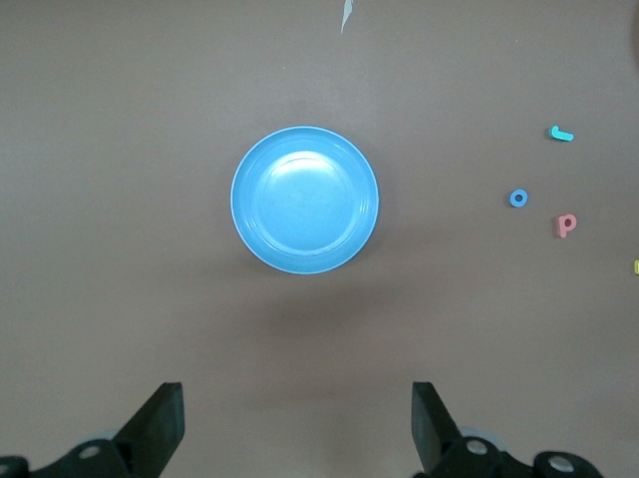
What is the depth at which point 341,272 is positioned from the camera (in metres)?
0.561

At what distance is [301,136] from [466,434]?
524mm

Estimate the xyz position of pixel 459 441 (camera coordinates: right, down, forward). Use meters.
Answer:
(0.039, 0.056, 0.106)

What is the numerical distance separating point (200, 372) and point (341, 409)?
0.224 meters

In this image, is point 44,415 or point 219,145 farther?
point 44,415

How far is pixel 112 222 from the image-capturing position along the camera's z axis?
1.783 ft

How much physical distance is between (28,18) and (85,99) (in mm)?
113

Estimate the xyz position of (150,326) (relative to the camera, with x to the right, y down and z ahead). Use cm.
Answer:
(-24.8, 12.8, 57.0)

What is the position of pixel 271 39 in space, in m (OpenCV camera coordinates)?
(-0.062, -0.259, 0.506)

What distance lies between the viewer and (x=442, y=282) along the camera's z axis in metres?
0.566

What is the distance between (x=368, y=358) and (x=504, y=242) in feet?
0.861

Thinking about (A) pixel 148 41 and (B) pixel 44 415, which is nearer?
(A) pixel 148 41

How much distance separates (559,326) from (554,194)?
20.1 centimetres

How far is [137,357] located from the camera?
22.75 inches

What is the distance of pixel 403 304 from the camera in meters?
0.570

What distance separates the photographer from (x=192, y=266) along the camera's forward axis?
0.556m

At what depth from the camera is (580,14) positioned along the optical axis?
0.506 meters

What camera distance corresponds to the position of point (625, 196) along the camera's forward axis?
1.802ft

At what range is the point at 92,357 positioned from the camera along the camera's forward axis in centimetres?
57.7

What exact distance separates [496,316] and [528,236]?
0.413 feet

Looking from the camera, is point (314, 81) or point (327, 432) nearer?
point (314, 81)
